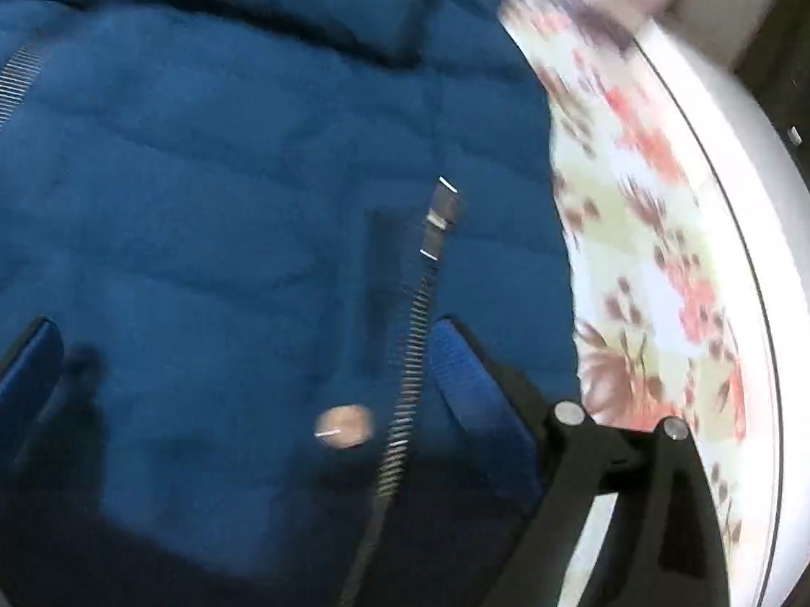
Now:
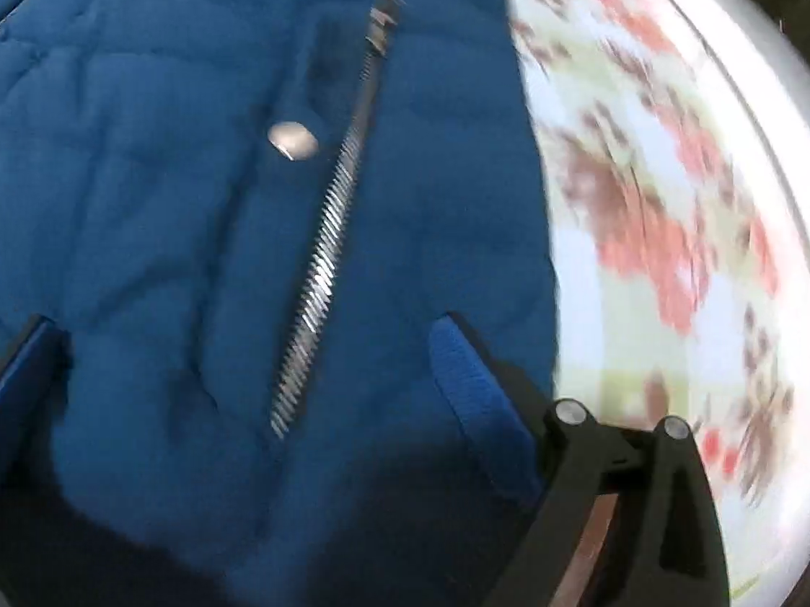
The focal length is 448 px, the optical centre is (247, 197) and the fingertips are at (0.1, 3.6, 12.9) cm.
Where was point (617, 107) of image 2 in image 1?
[635, 276]
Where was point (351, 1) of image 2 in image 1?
[402, 180]
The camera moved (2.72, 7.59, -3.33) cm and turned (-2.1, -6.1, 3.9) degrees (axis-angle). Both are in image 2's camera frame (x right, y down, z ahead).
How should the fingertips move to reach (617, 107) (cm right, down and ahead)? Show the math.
Match in image 1: (635, 276)
Lens distortion: too large to triangulate
Estimated depth ≈ 19.1 cm
Right of the camera ≈ 21.6 cm
Down from the camera ≈ -5.3 cm
From the fingertips = (right, down, depth) - fingertips = (21.6, -5.3, 19.1) - (0.1, 3.6, 12.9) = (21.5, -8.9, 6.2) cm
If I closed now, would that point be between the fingertips? no
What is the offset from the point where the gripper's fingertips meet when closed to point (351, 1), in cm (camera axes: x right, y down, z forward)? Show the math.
Match in image 1: (402, 180)
Lens distortion: too large to triangulate
Estimated depth ≈ 19.4 cm
Right of the camera ≈ 4.9 cm
Down from the camera ≈ -9.3 cm
From the fingertips = (right, down, depth) - fingertips = (4.9, -9.3, 19.4) - (0.1, 3.6, 12.9) = (4.8, -12.9, 6.5) cm
If I closed now, would that point be between the fingertips? no
